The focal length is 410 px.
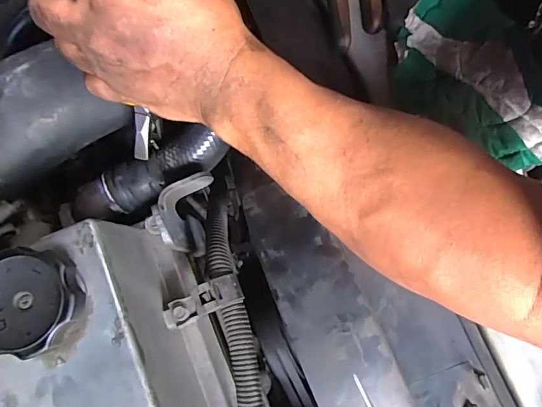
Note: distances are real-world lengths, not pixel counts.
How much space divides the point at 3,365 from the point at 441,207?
285 mm

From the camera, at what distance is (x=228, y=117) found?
25.2cm

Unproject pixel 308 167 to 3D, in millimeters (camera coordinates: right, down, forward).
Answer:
(22, -20, 235)

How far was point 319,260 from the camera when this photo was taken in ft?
1.038

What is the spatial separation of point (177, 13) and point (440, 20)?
0.226 metres

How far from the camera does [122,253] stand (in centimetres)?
31.7

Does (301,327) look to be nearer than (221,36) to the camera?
No

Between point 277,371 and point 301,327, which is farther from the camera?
point 277,371

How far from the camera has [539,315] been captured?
0.176 meters

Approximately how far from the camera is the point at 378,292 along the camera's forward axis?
0.947 feet

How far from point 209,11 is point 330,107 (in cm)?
8.7

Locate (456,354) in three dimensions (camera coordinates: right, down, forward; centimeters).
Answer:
(13.0, 10.6, 27.2)

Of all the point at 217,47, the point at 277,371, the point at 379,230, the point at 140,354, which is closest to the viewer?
the point at 379,230

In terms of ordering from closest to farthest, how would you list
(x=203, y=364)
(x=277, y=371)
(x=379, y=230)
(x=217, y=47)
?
1. (x=379, y=230)
2. (x=217, y=47)
3. (x=203, y=364)
4. (x=277, y=371)

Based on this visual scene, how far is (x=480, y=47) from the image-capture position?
325 millimetres

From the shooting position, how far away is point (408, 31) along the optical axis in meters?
0.348

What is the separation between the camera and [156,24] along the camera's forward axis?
23.7 cm

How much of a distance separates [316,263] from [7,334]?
0.200m

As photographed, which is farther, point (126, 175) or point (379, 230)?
point (126, 175)

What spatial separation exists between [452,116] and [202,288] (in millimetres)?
244

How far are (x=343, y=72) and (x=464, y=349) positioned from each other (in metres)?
0.234

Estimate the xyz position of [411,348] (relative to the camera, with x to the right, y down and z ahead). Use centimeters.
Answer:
(9.9, 10.2, 27.6)

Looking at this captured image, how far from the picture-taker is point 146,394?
0.881 feet
